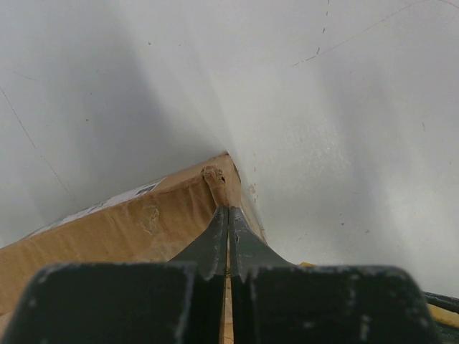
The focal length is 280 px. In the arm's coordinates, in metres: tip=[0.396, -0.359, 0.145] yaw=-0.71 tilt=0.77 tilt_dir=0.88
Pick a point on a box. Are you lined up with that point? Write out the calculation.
Box: at (147, 223)
Spot straight below the gripper: (228, 203)
Error right in the image ≈ -0.050 m
Error up in the image ≈ -0.014 m
Image right, in the arm's axes = (cos(yaw), sin(yaw)) = (cos(-0.71), sin(-0.71)) = (0.758, -0.652)
Image up, in the arm's axes = (-sin(yaw), cos(yaw)) = (0.652, 0.758)
Move = error right × image right + error up × image up = -0.050 × (0.758, -0.652) + (-0.014) × (0.652, 0.758) = (-0.047, 0.022) m
New position = tip + move = (0.396, -0.359) + (-0.047, 0.022) = (0.349, -0.337) m
Length of the move = √((-0.047)² + 0.022²) = 0.052 m
Lined up (within 0.02 m)? 0.052 ≥ 0.02, so no
